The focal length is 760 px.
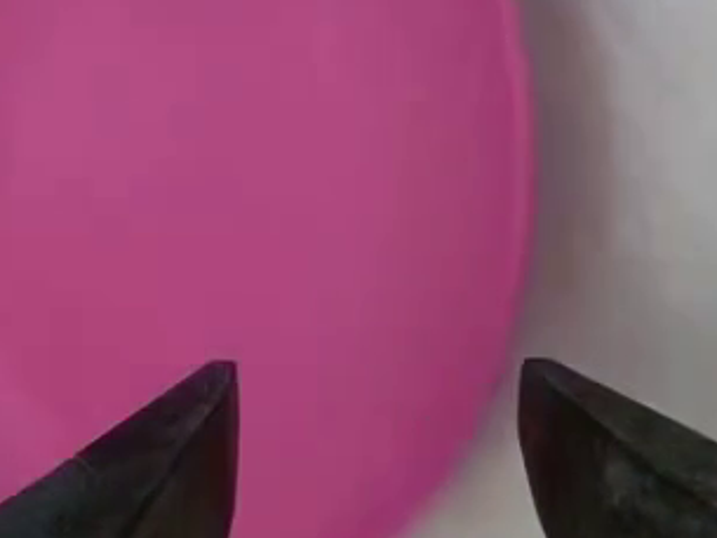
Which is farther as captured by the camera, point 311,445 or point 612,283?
point 311,445

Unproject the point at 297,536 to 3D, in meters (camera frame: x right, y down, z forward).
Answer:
(-0.014, 0.059, 0.167)

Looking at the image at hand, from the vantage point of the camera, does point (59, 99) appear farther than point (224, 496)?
Yes

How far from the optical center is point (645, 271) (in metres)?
0.137

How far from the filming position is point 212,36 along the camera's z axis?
17.6 centimetres

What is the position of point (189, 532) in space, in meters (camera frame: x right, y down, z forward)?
(-0.017, 0.027, 0.077)

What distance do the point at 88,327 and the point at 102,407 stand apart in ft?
0.071

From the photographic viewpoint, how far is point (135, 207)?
0.625 feet

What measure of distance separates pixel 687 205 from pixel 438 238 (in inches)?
1.77

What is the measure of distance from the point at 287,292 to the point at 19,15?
0.373 ft

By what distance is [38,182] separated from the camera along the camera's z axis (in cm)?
20.6

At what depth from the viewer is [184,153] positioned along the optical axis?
0.182 metres

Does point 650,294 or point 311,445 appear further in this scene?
point 311,445

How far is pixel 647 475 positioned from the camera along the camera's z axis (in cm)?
7.5

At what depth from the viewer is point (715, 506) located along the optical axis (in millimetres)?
65

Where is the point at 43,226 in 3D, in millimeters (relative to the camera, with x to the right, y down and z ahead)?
(-88, -12, 207)

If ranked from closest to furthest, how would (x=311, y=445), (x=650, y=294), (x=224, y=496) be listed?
(x=224, y=496)
(x=650, y=294)
(x=311, y=445)

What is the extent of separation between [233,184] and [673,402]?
0.103 meters

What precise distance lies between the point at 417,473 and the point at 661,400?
0.157 feet

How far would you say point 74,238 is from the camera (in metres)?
0.202

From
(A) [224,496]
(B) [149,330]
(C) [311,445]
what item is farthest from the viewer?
(B) [149,330]

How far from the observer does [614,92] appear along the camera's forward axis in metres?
0.138

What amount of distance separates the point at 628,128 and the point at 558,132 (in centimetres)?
1.2
